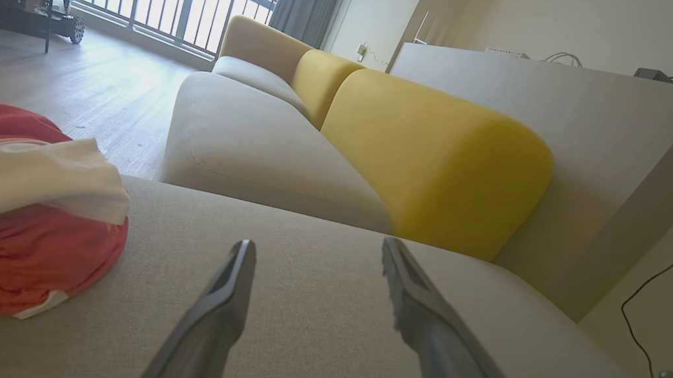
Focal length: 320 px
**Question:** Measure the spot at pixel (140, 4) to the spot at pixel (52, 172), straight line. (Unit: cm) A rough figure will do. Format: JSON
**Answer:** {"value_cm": 349}

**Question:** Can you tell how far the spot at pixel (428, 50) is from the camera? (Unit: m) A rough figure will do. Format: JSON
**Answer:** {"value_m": 1.56}

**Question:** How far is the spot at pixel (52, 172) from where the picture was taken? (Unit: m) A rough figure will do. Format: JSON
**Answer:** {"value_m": 0.20}

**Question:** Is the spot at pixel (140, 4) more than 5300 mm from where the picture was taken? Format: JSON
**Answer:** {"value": false}

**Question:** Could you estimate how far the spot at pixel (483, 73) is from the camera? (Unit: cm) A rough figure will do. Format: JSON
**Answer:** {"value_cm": 121}

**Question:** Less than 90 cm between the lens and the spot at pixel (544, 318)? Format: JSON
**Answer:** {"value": true}

